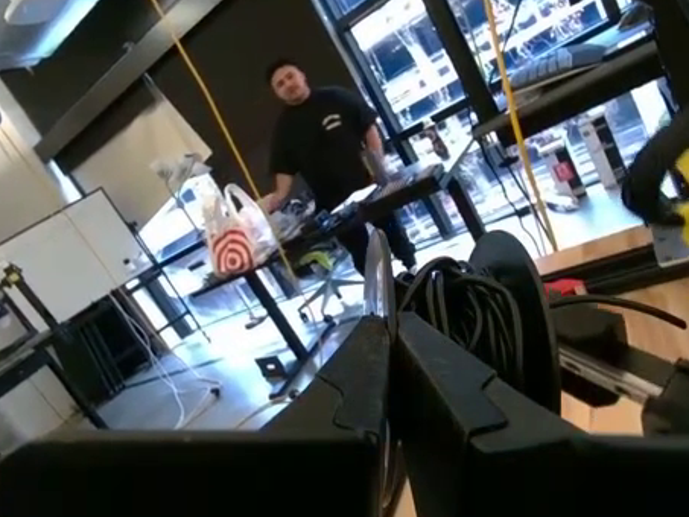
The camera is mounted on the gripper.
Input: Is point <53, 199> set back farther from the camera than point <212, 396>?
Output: Yes.
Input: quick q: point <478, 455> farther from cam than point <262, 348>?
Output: No.
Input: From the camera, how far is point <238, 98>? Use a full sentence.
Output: The camera's distance to point <238, 98> comes out to 345 centimeters.
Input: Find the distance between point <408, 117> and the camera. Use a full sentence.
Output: From where the picture was taken, point <408, 117> is about 338 centimeters away.
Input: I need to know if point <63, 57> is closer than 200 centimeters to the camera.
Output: No.
